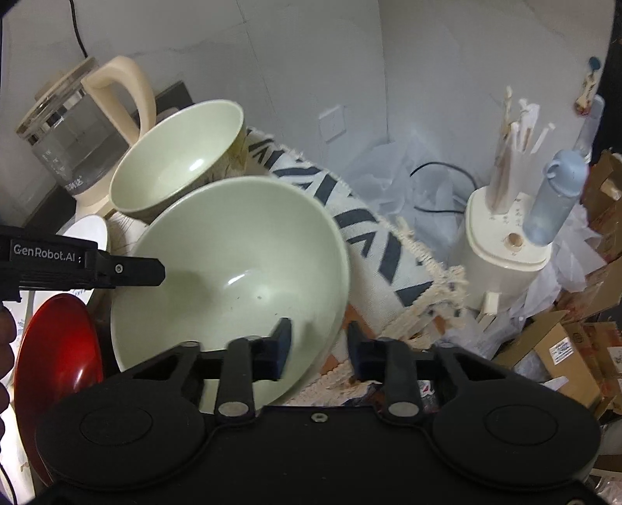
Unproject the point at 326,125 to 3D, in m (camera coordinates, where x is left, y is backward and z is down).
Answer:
(-0.021, -0.731, -0.357)

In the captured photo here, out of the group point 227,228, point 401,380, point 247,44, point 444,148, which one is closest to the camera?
point 401,380

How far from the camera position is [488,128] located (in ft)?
1.907

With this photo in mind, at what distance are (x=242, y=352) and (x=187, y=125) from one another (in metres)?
0.278

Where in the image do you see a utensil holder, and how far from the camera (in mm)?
[504, 184], 431 mm

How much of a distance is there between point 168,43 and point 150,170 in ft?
0.977

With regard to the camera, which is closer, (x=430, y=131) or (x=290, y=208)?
(x=290, y=208)

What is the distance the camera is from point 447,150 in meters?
0.757

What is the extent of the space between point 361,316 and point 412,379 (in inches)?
5.04

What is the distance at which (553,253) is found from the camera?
1.812 ft

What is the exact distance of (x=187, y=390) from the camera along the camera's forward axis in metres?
0.064

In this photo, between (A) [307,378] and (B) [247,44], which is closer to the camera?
(A) [307,378]

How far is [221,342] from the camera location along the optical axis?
180 millimetres

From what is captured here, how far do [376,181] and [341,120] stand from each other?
204 millimetres

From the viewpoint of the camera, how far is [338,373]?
18.8 centimetres

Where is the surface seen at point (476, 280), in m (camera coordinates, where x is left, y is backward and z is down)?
(-0.321, -0.531, 0.048)

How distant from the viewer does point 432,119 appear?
715mm

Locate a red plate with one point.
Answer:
(58, 361)

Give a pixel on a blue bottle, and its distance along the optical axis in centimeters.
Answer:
(556, 198), 33.9 centimeters

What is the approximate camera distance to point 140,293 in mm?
155
